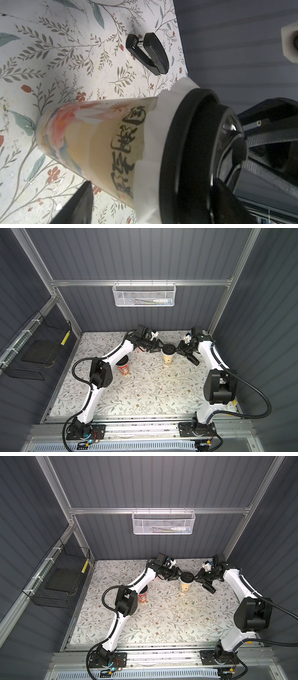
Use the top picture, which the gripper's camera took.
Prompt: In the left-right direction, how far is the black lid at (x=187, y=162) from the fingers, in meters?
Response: Right: 0.017 meters

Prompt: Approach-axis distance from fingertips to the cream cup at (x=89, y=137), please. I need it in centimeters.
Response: Roughly 3.3 centimeters

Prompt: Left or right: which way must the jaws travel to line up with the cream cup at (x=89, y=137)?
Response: Left

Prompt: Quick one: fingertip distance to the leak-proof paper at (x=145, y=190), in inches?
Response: Roughly 0.5 inches

